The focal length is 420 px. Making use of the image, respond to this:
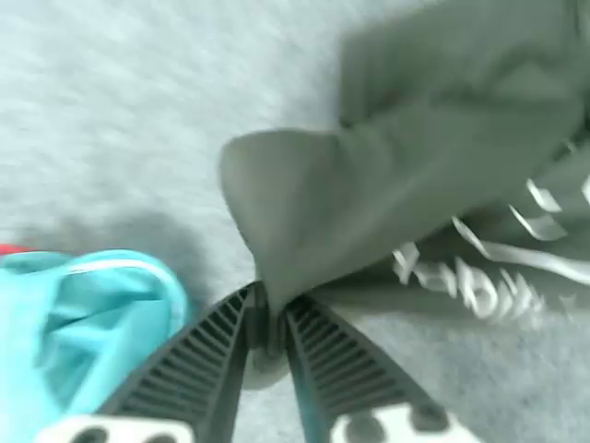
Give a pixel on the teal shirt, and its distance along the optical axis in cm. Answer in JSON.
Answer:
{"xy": [83, 305], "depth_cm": 24.8}

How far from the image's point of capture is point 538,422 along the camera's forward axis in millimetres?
247

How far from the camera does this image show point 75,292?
246mm

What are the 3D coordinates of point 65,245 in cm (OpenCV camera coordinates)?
(-15.4, 1.5, 28.4)

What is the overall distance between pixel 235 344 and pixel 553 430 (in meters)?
0.24

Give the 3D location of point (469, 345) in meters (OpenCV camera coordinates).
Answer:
(0.107, 0.074, 0.253)

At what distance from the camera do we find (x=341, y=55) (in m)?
0.27

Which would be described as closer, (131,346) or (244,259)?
(131,346)

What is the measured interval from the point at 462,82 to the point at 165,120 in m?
0.19

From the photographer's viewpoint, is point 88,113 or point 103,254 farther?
point 88,113

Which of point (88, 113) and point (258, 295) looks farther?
point (88, 113)

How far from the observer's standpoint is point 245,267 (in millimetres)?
269

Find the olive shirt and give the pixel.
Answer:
(387, 203)

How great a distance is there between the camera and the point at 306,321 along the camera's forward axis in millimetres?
115

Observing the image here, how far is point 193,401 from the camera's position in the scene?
8.4 centimetres

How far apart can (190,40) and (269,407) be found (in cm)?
24.4

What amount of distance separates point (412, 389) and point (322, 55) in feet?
0.76

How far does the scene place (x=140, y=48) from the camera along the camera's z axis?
11.10 inches

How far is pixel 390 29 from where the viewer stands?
249 millimetres
